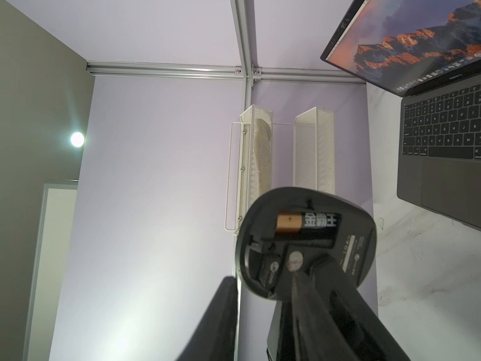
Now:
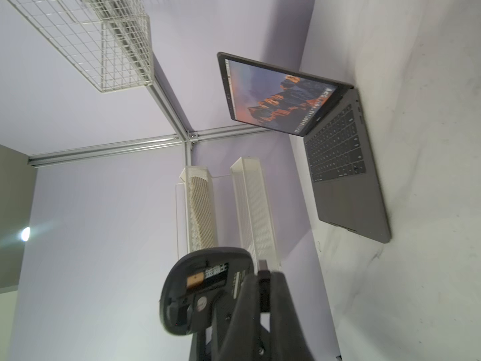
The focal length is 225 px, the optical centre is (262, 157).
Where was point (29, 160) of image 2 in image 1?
[87, 66]
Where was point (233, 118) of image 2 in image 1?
[324, 57]
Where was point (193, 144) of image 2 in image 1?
[254, 82]
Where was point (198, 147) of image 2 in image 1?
[259, 86]
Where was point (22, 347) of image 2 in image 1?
[81, 242]
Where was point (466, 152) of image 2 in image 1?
out of view
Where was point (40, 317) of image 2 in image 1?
[96, 220]
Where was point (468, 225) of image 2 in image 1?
out of view
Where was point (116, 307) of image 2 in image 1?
[164, 230]
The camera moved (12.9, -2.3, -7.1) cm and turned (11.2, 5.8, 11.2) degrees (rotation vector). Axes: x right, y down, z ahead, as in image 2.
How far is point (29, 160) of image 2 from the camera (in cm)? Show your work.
In image 1: (87, 66)
Lens distortion: small, but non-square pixels can throw off triangulation
Depth by eye: about 81.8 cm
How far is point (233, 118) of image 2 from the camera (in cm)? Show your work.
In image 1: (324, 57)
Lens distortion: small, but non-square pixels can throw off triangulation
Depth by eye: about 60.1 cm
